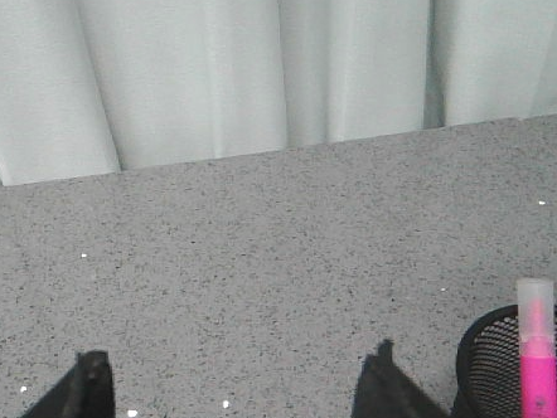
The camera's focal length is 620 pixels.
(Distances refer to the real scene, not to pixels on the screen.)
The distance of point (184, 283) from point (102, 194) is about 137 mm.
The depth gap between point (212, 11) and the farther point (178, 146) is 103 mm.
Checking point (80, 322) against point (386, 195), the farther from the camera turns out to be point (386, 195).
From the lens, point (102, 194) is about 537 mm away.
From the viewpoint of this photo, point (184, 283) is 453 mm away.
